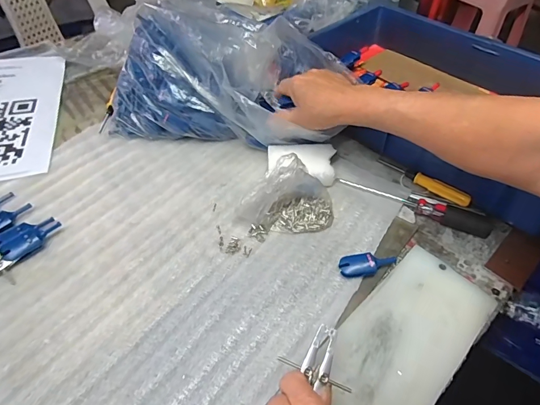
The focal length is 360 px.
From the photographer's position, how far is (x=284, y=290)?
358 mm

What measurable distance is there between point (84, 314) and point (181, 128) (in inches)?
10.08

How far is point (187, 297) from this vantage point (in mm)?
354

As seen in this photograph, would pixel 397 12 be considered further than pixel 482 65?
Yes

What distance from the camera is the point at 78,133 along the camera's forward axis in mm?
518

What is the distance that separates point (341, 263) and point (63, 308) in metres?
0.266

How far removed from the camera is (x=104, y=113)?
0.560 meters

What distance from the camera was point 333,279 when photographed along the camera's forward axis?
1.201ft

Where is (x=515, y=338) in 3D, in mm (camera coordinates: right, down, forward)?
(662, 366, 957)

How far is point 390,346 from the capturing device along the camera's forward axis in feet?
1.037

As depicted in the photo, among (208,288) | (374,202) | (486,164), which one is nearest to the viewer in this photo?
(486,164)

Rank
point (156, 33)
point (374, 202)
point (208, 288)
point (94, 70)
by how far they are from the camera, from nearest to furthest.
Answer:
point (208, 288) < point (374, 202) < point (156, 33) < point (94, 70)

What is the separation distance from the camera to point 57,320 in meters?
0.336

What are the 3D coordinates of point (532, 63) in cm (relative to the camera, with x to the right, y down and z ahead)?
(39.2, -20.8, 52.8)

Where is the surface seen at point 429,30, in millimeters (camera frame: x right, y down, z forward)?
(276, -297, 619)

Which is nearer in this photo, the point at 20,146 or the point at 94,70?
the point at 20,146

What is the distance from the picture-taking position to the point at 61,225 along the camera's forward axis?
0.408m

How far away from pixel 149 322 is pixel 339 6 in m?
0.597

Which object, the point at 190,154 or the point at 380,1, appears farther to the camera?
the point at 380,1

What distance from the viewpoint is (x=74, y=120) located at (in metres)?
0.547

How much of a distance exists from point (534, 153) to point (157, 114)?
1.367ft

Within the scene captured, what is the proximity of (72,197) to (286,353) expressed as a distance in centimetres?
30.9

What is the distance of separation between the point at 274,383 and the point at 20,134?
474mm
